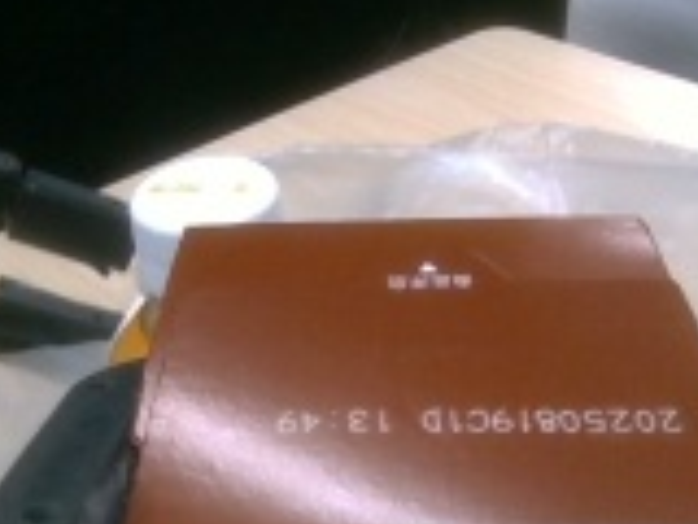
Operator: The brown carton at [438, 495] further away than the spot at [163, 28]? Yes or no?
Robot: No.
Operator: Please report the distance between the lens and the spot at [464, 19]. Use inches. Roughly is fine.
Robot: 64 in.
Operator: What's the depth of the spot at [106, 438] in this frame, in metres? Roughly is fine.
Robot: 0.08 m.
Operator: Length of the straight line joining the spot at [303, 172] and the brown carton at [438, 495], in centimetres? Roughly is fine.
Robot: 20 cm.
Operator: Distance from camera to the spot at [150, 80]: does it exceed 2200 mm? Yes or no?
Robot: No.
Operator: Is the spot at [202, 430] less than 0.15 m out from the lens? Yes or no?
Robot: Yes.
